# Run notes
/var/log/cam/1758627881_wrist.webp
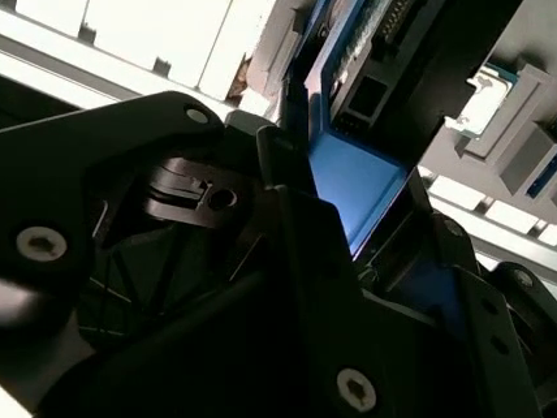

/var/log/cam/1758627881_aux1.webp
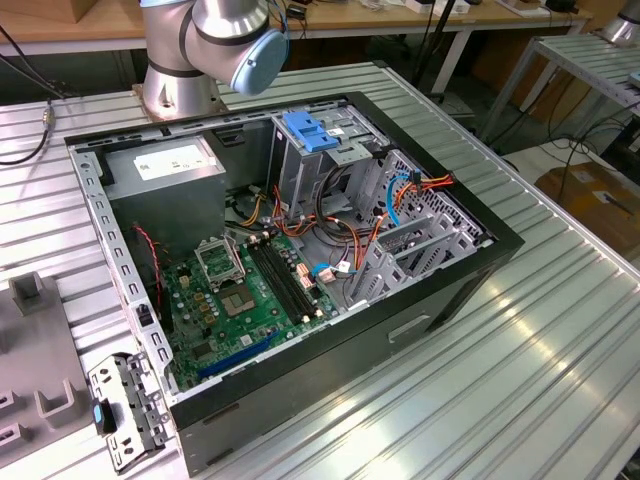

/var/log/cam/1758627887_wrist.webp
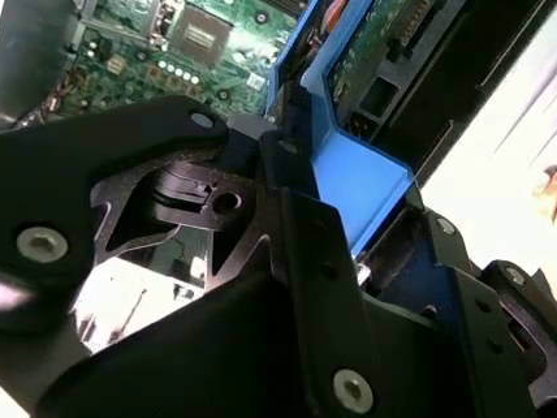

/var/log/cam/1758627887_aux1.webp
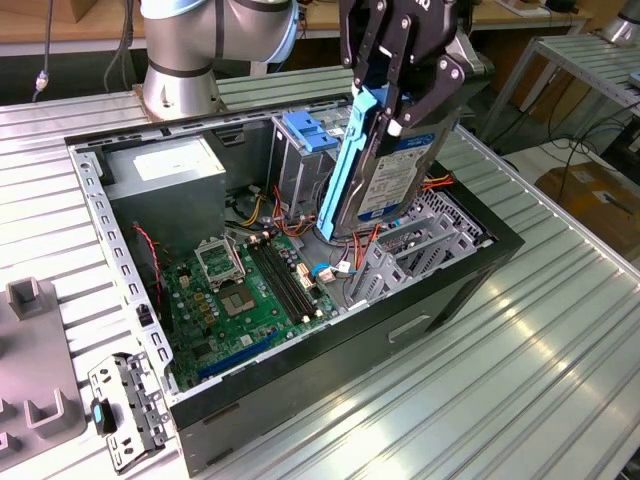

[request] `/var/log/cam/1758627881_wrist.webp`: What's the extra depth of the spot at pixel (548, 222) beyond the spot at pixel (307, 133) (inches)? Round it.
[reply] 7in
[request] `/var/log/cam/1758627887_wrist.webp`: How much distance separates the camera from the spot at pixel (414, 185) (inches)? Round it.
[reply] 5in
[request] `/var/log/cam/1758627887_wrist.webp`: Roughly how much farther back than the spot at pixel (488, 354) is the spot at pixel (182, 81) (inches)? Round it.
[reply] 14in
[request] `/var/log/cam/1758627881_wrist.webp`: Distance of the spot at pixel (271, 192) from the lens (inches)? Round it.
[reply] 4in
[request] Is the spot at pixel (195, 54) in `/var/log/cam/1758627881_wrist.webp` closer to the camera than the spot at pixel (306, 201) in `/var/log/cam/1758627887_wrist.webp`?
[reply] No
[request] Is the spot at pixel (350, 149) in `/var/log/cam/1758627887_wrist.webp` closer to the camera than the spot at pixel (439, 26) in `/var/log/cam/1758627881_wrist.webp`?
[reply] No
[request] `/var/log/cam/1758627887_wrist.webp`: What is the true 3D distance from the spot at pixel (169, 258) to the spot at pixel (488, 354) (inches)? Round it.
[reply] 12in
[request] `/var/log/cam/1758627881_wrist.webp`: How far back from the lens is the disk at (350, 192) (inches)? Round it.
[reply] 5in
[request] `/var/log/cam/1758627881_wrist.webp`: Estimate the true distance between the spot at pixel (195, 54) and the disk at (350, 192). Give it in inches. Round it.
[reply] 7in
